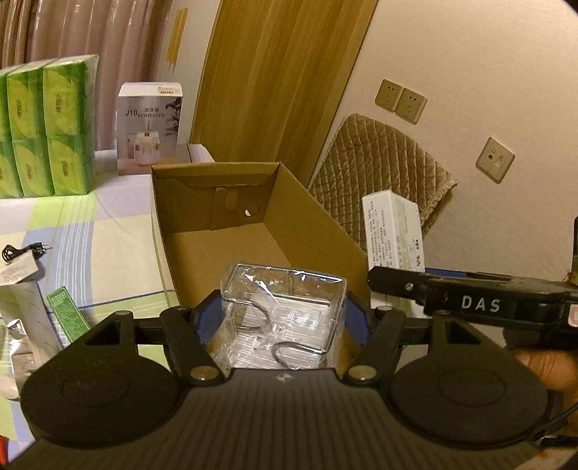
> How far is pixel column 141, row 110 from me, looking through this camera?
16.9 inches
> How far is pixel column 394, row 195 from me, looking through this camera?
7.5 inches
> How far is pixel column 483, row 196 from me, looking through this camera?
21.4 inches
